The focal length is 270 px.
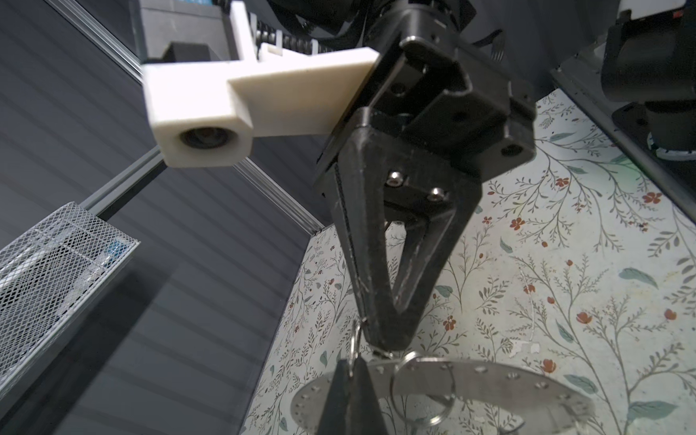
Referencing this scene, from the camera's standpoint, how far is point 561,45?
1.651 ft

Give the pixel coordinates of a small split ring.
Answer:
[421,391]

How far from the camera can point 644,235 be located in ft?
0.88

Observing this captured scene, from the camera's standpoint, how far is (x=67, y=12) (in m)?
0.61

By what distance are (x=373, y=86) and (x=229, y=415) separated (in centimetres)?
68.3

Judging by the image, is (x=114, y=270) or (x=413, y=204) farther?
(x=114, y=270)

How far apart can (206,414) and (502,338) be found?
56.9 cm

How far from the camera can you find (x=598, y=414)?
0.22m

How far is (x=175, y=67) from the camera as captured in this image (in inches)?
3.37

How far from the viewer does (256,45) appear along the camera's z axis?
10.3 centimetres

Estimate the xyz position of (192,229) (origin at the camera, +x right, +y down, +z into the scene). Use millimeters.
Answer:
(-378, 28, 647)

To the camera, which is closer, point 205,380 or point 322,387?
point 322,387

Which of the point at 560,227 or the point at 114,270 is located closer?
the point at 560,227

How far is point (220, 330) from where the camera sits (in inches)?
24.00

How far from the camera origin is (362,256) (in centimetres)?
10.8

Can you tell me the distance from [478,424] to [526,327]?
0.356ft

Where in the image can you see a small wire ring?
[353,341]

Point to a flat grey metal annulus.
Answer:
[504, 395]

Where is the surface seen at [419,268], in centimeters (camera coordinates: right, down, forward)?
(3.2, 2.1, 11.8)

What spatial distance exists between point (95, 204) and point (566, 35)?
93.3 cm
